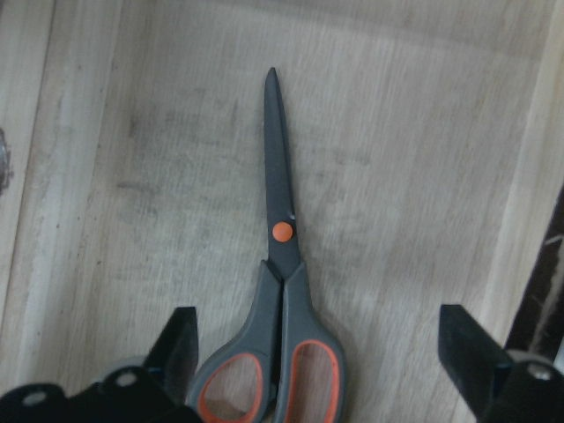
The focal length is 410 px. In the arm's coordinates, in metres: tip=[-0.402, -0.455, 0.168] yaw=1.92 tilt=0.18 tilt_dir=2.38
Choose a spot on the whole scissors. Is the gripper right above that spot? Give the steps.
Whole scissors: at (273, 335)
Spot straight below the gripper: (301, 279)
Gap right in the image ≈ -0.014 m
Gap up in the image ≈ -0.027 m
Image right, in the arm's axes = (cos(yaw), sin(yaw)) = (cos(1.92), sin(1.92)) = (-0.342, 0.940)
Image up, in the arm's axes = (-sin(yaw), cos(yaw)) = (-0.940, -0.342)
Move = gap right × image right + gap up × image up = -0.014 × (-0.342, 0.940) + (-0.027) × (-0.940, -0.342) = (0.030, -0.004) m
Goal = tip + move = (-0.402, -0.455) + (0.030, -0.004) = (-0.372, -0.459) m
Length of the move = √(0.030² + (-0.004)²) = 0.030 m
Lined up (within 0.02 m)? 0.030 ≥ 0.02, so no
